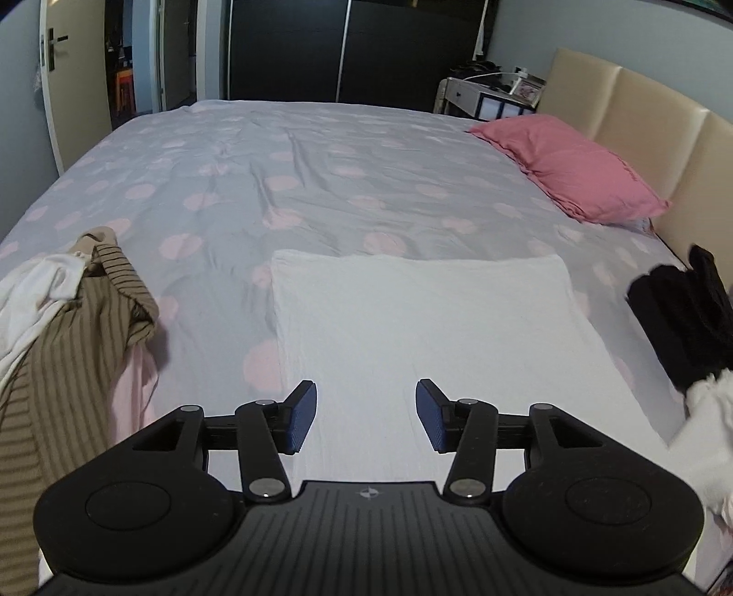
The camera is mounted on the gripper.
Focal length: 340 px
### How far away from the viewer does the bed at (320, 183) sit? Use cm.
65.8 cm.

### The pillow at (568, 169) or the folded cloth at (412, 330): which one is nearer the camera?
The folded cloth.

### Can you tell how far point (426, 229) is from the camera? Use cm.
It's 58.3 cm away.

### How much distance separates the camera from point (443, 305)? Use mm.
It's about 453 mm away.

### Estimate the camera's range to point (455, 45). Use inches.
66.2 in or so.

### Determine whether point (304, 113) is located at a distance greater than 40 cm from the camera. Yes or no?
Yes

